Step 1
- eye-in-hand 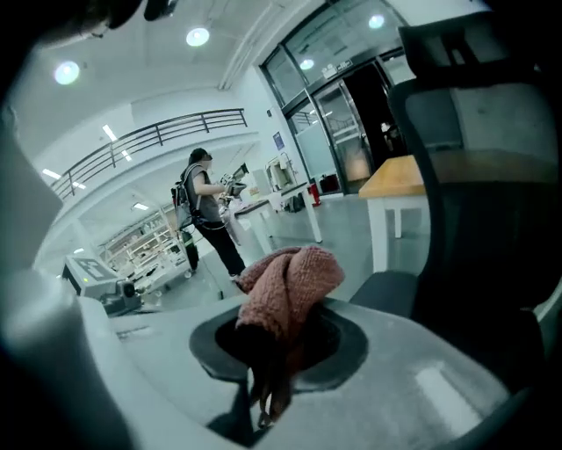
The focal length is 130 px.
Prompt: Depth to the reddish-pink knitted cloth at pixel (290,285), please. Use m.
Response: The depth is 0.07 metres.

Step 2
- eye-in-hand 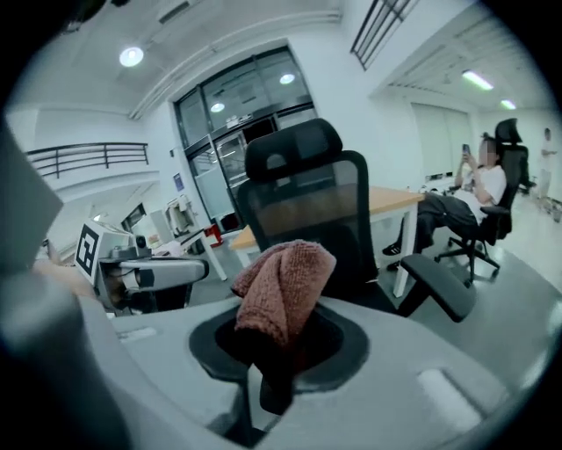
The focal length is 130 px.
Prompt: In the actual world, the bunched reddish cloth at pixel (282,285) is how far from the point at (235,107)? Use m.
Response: The distance is about 3.92 metres.

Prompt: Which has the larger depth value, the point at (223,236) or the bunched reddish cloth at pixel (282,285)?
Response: The point at (223,236) is further.

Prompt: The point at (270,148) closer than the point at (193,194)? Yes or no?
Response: Yes

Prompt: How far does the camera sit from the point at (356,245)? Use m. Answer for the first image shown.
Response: Around 1.26 metres.

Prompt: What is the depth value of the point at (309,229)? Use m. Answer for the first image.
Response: The camera is 2.05 metres from the point at (309,229).

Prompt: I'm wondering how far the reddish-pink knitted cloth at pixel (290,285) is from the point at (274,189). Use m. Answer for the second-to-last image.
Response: approx 3.77 metres

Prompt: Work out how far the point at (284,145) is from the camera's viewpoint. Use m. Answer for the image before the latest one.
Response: The point at (284,145) sits about 3.12 metres away.

